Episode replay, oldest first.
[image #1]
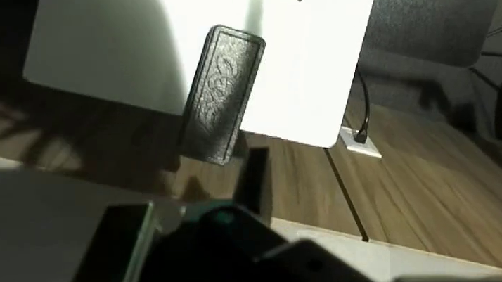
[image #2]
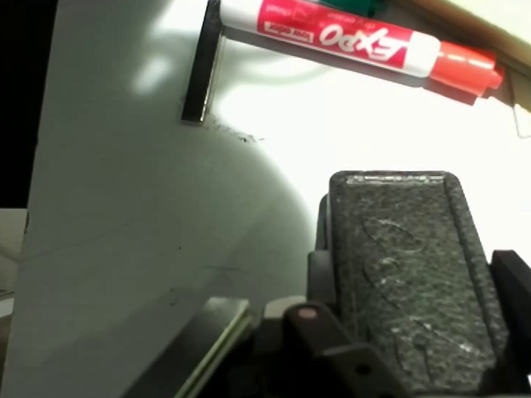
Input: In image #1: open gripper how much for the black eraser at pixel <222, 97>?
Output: The black eraser at pixel <222, 97>: about 5.2 centimeters.
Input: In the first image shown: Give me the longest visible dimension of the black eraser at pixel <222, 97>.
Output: It's about 12.6 centimeters long.
